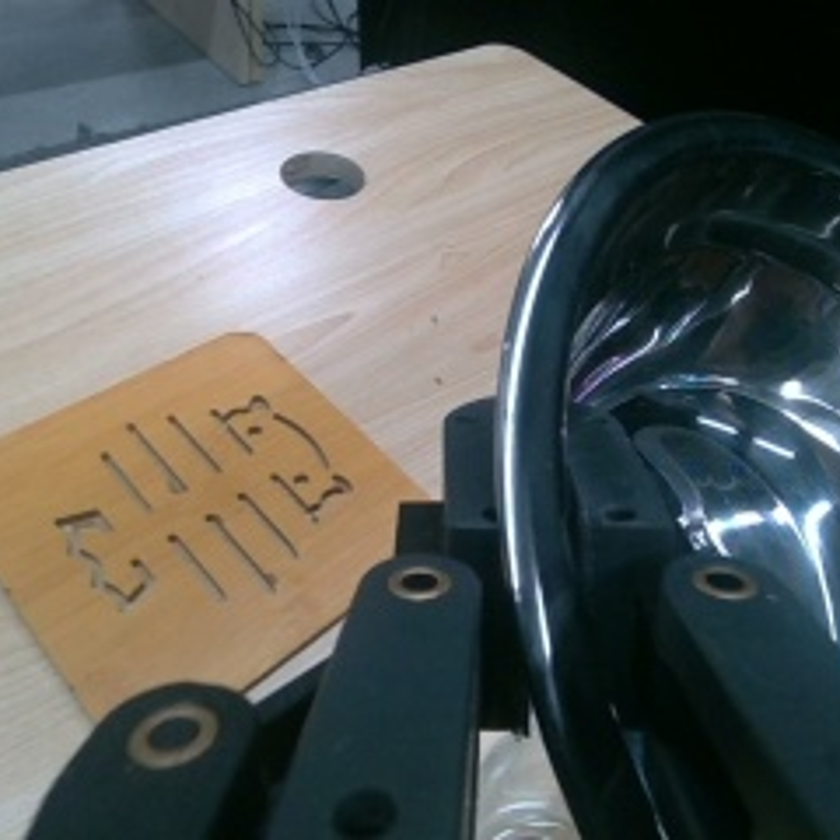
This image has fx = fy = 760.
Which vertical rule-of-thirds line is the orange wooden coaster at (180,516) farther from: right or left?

right

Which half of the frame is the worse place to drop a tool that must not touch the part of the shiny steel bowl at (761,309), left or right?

right

